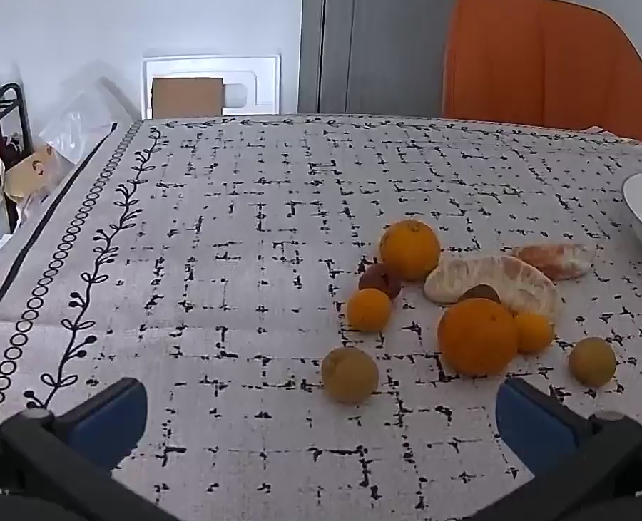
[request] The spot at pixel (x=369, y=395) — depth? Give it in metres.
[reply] I'd estimate 0.252 metres.
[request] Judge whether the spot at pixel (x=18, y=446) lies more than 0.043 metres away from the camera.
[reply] Yes.
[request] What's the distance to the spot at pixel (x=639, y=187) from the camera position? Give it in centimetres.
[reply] 40.7 centimetres from the camera.
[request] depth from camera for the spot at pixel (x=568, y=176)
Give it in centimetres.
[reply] 48.5 centimetres, roughly.
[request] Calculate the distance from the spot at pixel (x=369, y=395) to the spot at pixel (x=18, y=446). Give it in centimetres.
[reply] Around 19.6 centimetres.
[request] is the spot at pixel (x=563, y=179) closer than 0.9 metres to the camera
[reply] Yes.
